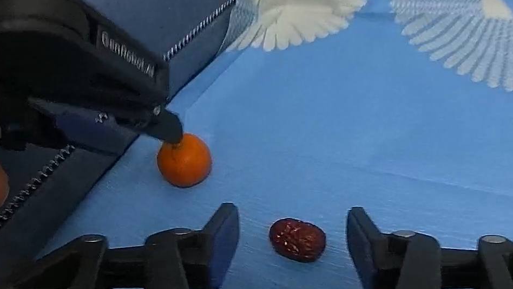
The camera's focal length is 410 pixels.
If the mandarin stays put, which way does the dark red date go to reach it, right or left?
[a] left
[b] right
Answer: [a] left
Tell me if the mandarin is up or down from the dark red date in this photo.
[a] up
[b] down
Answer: [a] up
